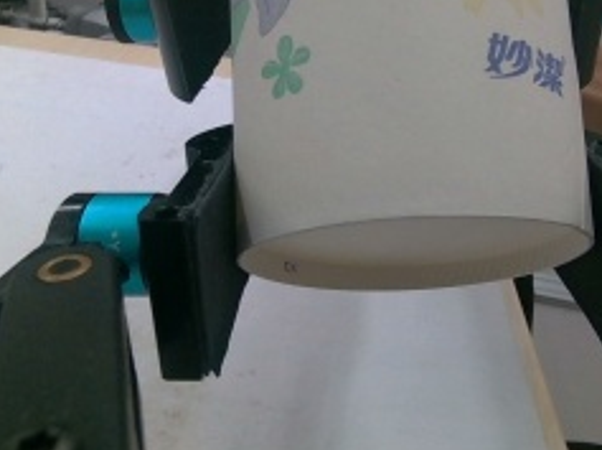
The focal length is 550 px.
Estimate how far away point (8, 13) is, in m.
2.26
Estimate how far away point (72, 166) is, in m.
0.35
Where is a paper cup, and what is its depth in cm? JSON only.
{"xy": [412, 158], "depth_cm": 6.1}
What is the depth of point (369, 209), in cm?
6.1
